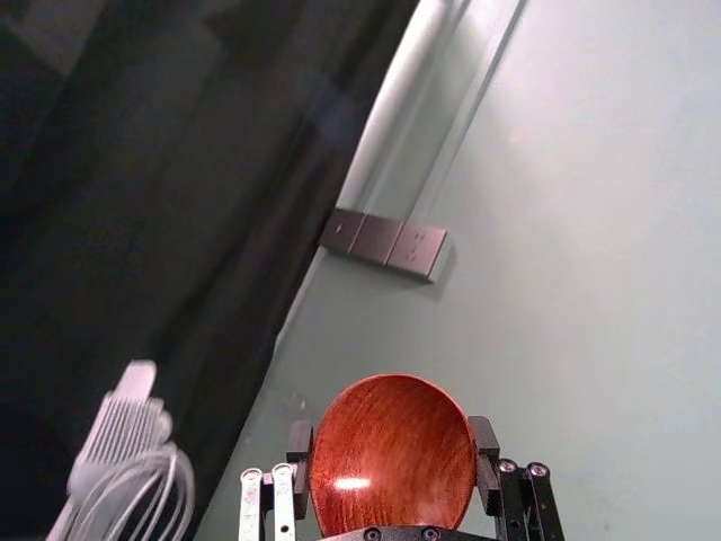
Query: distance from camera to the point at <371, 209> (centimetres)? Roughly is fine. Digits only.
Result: 89
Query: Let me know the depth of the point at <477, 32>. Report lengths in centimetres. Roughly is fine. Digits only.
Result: 92
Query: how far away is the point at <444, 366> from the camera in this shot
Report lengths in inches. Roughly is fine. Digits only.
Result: 27
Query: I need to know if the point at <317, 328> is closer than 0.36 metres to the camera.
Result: no
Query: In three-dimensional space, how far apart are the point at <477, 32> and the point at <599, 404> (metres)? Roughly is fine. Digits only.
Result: 0.76
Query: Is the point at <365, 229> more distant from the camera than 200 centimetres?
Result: no
